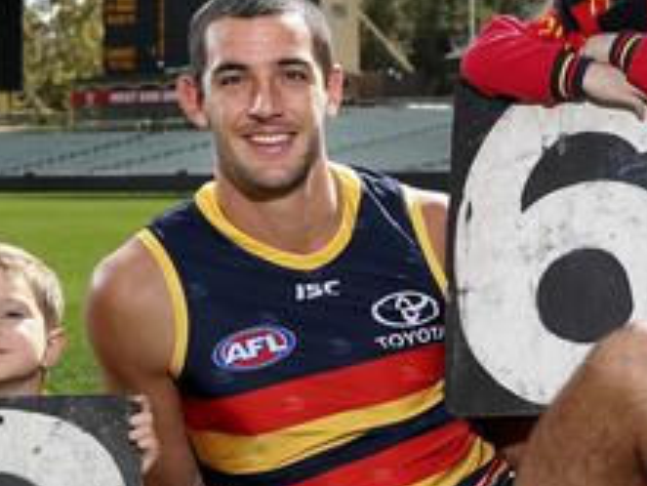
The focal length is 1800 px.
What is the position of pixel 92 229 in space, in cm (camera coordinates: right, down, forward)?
(-308, -18, 2438)

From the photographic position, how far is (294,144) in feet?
10.5

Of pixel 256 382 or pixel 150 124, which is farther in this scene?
pixel 150 124

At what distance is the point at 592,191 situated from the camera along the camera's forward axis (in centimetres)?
336

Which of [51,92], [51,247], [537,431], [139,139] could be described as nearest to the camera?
[537,431]

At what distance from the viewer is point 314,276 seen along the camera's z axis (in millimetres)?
3311

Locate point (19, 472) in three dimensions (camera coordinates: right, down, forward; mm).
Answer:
(-519, 394, 3128)

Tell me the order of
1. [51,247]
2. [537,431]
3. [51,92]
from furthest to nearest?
1. [51,92]
2. [51,247]
3. [537,431]

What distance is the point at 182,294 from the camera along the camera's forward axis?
3263mm

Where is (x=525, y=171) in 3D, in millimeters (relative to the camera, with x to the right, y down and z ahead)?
(383, -136, 3397)

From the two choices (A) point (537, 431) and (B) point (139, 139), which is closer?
(A) point (537, 431)

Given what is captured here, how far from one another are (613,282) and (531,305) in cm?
16

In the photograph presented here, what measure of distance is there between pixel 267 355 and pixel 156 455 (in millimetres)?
263

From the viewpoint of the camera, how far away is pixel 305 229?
3354mm

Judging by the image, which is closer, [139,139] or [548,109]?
[548,109]

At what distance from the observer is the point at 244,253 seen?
3.31 m

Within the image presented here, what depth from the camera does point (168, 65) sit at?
179 ft

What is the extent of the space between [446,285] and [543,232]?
0.21 m

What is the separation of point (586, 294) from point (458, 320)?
10.0 inches

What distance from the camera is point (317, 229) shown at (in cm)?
336

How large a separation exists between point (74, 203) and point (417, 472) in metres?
31.2

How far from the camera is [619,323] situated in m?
3.32

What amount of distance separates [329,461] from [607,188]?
726 millimetres
